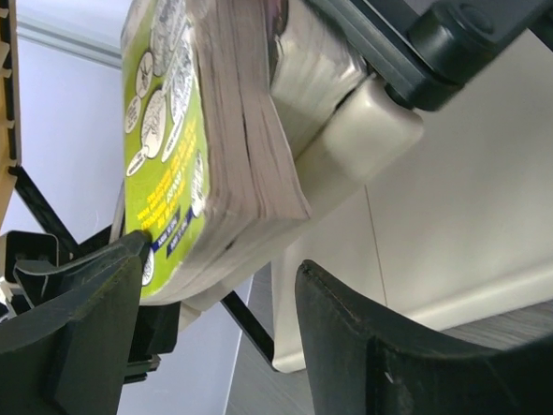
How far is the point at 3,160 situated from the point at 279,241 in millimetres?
472

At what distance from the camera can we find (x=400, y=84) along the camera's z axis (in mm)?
137

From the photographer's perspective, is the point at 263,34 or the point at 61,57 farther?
the point at 61,57

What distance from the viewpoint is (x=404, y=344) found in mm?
73

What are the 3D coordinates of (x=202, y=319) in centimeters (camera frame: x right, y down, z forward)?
(-15.1, 22.8, 80.3)

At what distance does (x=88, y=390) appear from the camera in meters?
0.09

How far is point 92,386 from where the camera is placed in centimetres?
9.0

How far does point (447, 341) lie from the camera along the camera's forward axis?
0.08 m

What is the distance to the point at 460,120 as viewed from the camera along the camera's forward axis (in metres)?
0.38

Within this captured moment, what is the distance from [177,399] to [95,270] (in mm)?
677

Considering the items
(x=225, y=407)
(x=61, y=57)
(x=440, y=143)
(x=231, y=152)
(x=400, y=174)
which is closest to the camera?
(x=231, y=152)

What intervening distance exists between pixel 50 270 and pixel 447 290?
0.988ft

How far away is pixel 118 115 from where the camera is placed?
2.408ft

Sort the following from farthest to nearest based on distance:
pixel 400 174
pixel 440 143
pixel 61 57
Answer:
1. pixel 61 57
2. pixel 400 174
3. pixel 440 143

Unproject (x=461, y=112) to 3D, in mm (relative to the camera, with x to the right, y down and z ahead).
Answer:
(161, -83, 379)

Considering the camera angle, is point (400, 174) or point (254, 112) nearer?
point (254, 112)

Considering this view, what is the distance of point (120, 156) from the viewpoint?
2.413 feet

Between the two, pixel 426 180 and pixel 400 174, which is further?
pixel 400 174

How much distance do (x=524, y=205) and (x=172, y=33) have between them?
0.872ft

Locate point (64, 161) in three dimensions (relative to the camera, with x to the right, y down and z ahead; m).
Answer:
(-0.385, -0.083, 0.691)

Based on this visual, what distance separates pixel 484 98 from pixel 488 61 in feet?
0.86

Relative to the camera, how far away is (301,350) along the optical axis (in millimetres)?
508
